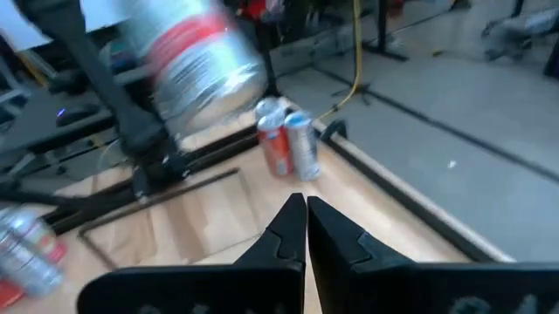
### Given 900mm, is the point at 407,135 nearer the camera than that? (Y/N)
N.

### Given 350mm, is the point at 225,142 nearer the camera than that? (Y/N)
N.

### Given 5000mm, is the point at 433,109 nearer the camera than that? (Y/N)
Y.

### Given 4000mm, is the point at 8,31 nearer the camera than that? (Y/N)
Y.

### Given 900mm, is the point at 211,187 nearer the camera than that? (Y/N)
Y.

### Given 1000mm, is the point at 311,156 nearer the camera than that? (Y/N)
Y.

